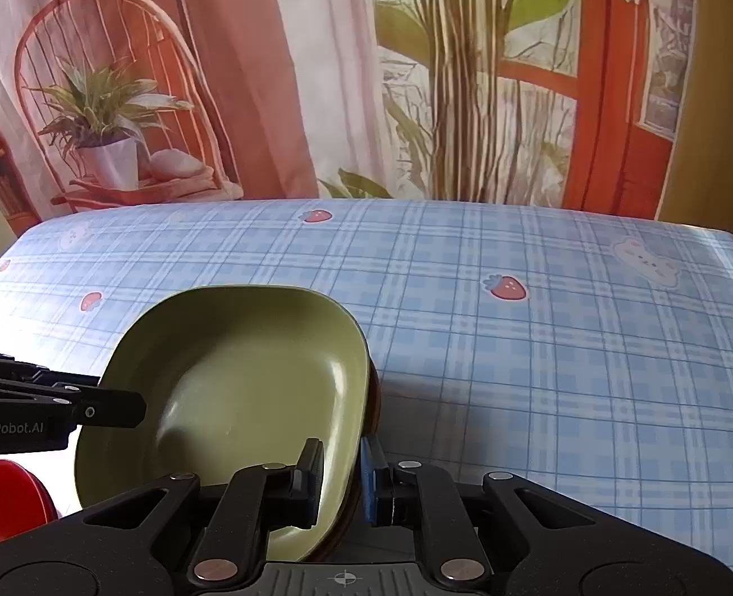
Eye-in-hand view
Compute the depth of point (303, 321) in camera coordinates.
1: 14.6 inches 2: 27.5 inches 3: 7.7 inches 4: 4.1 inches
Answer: 3: 7.7 inches
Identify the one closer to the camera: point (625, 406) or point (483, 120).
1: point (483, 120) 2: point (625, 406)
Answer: 2: point (625, 406)
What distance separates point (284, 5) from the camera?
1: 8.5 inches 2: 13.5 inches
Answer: 2: 13.5 inches
